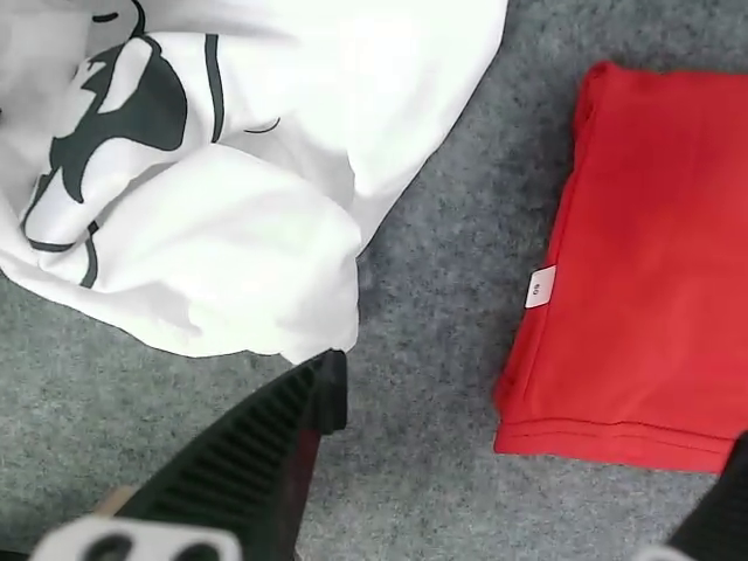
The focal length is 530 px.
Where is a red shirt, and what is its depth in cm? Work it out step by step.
Location: (655, 258)
Edge pixels: (616, 463), (652, 73)
Span in the image = √((652 - 616)² + (463 - 73)²) = 392 px
Real span ≈ 16.7 cm
Distance from the camera = focal length · real span / span in the image = 530 · 16.7 / 392 = 22.6 cm
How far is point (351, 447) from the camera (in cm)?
25.7
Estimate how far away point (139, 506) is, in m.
0.08
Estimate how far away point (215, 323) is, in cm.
18.0
